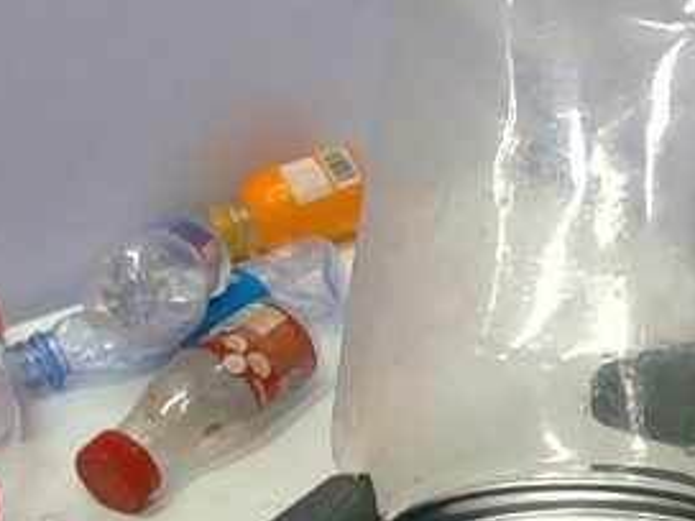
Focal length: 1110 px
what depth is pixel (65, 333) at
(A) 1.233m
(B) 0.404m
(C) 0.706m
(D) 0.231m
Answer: (C) 0.706m
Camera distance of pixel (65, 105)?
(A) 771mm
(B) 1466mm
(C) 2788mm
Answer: (A) 771mm
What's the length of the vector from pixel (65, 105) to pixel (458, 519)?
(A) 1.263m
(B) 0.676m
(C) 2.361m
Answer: (B) 0.676m
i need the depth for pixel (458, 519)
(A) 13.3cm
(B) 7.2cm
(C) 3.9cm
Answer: (A) 13.3cm
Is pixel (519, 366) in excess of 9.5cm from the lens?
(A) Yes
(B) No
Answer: (A) Yes
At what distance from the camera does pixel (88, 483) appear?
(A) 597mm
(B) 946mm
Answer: (A) 597mm
